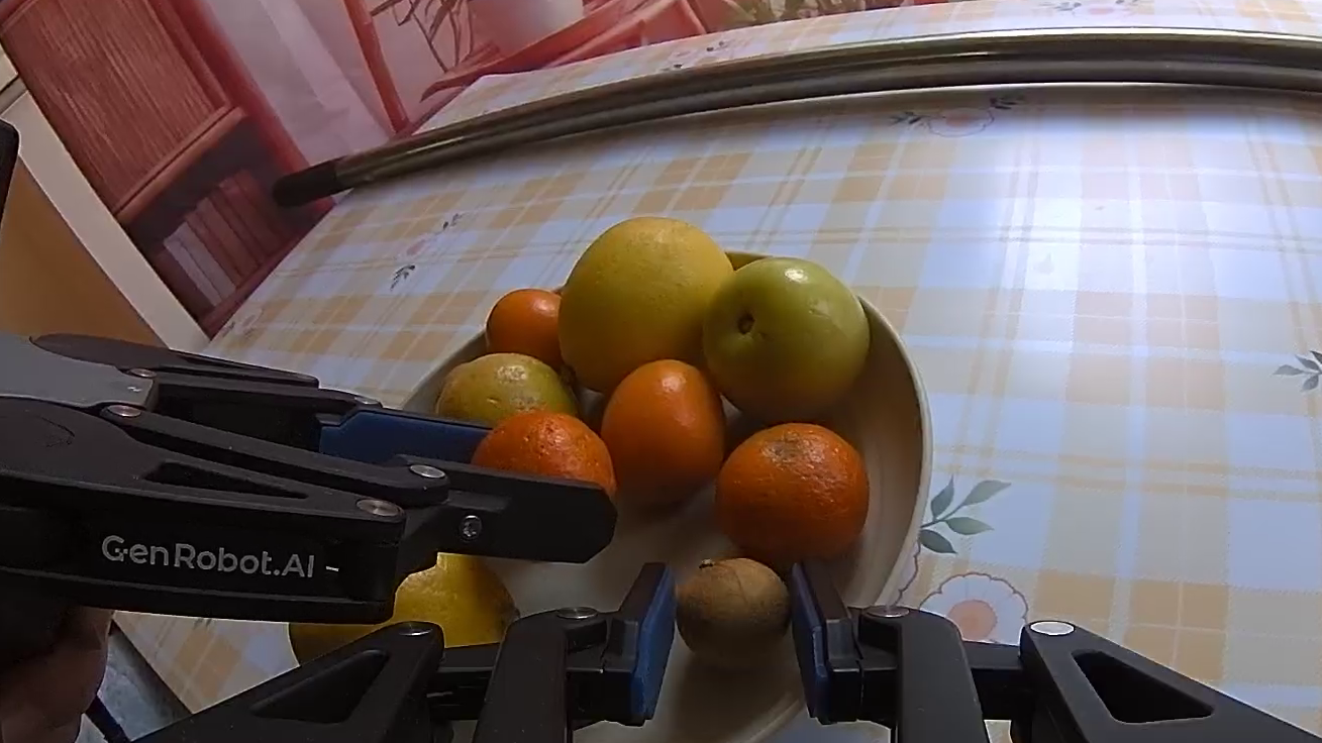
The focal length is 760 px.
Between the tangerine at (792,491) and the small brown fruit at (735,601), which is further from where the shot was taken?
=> The tangerine, it's more distant.
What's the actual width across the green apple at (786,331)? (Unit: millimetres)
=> Best guess: 45 millimetres.
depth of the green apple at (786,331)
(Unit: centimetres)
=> 19.6 centimetres.
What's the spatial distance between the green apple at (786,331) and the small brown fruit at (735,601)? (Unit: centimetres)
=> Roughly 8.3 centimetres.
